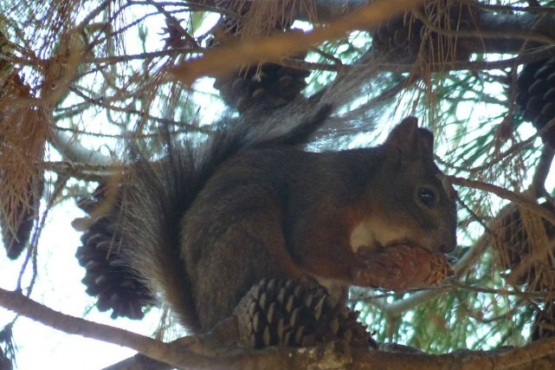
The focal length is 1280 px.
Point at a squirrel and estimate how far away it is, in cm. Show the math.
Position in the image: (274, 211)
Opposite edges: (116, 237), (448, 183)
Apparent size = √((448 − 116)² + (237 − 183)²) = 336 px
Actual size ≈ 19.0 cm
Depth = focal length × actual size ÷ apparent size = 1280 × 19.0 ÷ 336 = 72.4 cm
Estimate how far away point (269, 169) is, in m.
0.74
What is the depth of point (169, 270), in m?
0.70
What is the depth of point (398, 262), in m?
0.68
